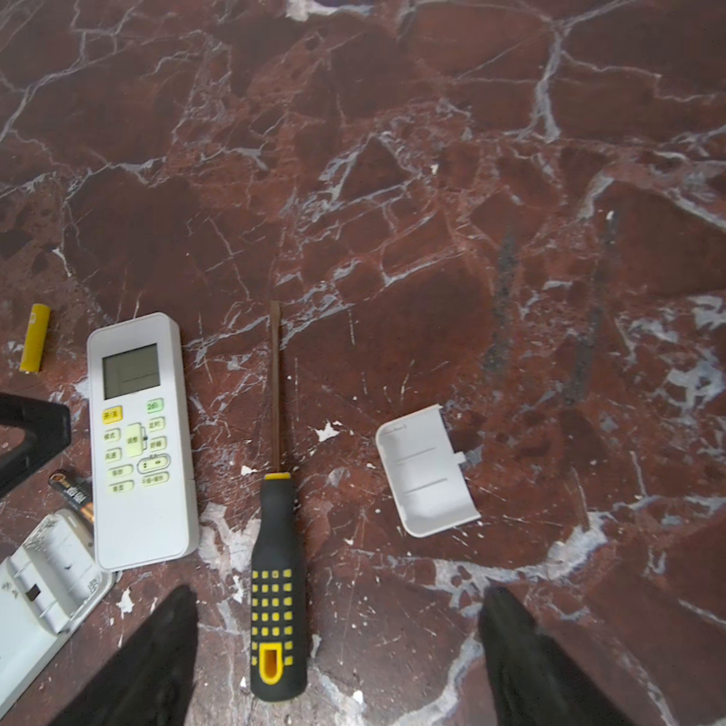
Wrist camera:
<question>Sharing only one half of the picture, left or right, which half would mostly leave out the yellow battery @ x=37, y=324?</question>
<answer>right</answer>
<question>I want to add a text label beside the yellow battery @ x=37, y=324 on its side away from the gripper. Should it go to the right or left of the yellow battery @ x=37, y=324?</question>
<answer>left</answer>
